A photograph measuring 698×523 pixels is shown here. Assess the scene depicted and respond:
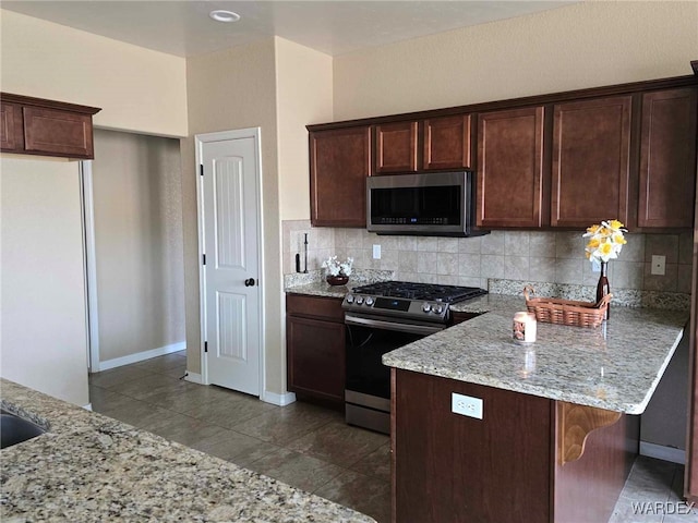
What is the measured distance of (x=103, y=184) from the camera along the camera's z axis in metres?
5.00

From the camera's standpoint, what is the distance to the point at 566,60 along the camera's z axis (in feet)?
11.2

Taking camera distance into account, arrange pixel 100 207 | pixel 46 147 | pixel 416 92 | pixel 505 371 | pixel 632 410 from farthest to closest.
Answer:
pixel 100 207 → pixel 416 92 → pixel 46 147 → pixel 505 371 → pixel 632 410

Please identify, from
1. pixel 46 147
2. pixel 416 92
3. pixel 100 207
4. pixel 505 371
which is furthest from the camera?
pixel 100 207

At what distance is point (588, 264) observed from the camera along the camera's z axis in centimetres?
334

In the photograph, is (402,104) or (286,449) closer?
(286,449)

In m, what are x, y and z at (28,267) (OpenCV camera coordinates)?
(-2.11, 0.04, 3.52)

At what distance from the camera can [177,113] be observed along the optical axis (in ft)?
14.6

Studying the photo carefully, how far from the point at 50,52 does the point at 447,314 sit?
3.15 meters

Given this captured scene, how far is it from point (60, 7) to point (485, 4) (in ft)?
8.71

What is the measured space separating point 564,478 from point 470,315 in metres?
1.43

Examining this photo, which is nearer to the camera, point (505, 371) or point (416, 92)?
point (505, 371)

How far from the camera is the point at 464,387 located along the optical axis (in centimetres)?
198

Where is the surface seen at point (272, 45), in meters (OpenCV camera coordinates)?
(-0.57, -1.61, 3.97)

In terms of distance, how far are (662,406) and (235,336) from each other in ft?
10.1

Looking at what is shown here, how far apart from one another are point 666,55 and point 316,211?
99.4 inches

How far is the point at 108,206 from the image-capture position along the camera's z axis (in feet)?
16.6

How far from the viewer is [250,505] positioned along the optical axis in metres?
1.02

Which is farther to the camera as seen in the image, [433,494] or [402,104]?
[402,104]

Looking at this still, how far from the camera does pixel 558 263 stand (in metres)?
3.46

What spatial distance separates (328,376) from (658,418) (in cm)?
213

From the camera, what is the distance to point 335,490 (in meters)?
2.86

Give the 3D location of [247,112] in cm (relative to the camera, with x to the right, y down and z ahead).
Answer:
(-79, -116, 415)
